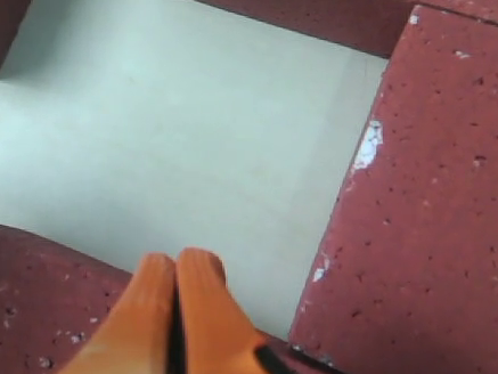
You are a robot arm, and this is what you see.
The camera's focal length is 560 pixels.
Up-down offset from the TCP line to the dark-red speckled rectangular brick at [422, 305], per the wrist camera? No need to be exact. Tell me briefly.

Just 1 inch down.

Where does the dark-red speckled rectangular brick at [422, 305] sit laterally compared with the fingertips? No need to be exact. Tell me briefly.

3 inches to the right, more or less.

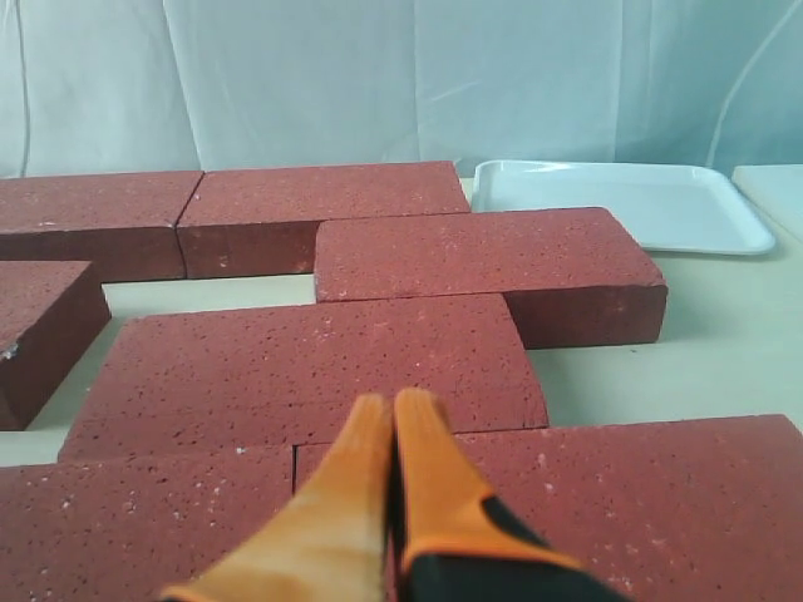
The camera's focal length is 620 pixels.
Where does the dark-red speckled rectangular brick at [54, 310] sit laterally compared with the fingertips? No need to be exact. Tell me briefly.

9 inches to the left, more or less.

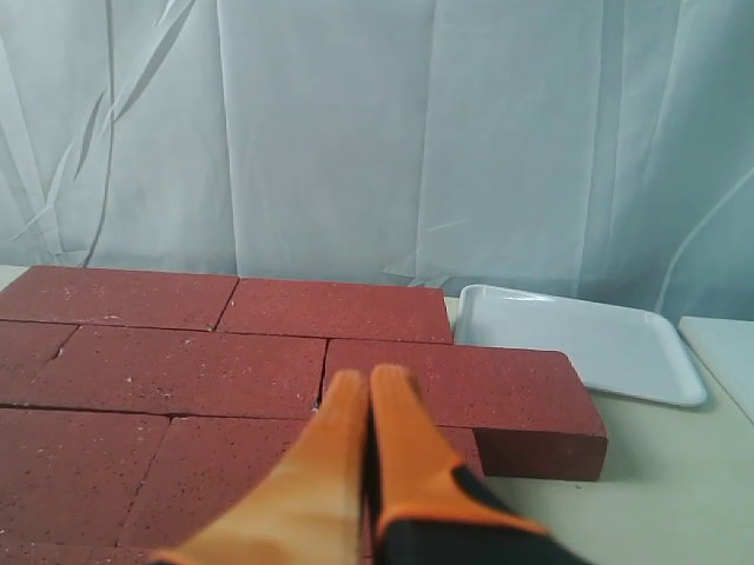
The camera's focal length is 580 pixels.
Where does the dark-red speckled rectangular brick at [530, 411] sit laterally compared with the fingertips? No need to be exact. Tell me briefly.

5 inches to the right, more or less.

